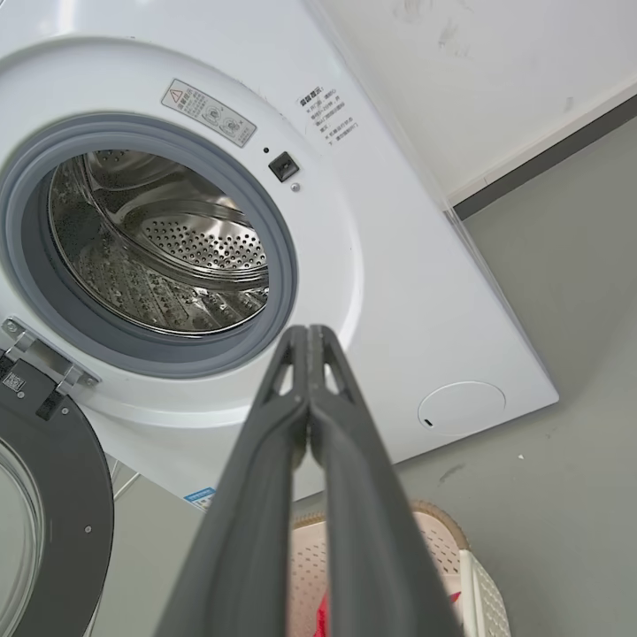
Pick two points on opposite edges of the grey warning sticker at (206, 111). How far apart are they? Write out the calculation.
Physical size: about 8.3 cm
Edge pixels: (167, 89), (251, 137)
Size in pixels = sqrt((251 - 167)^2 + (137 - 89)^2) = 97 px
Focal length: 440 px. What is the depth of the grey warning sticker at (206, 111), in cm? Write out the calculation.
Distance from the camera = focal length * physical size / size in pixels = 440 * 8.3 / 97 = 37.6 cm
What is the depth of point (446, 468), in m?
0.649
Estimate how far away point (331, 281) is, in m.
0.494
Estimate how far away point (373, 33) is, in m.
0.831
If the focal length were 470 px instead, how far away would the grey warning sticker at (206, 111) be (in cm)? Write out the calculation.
Distance from the camera = focal length * physical size / size in pixels = 470 * 8.3 / 97 = 40.2 cm
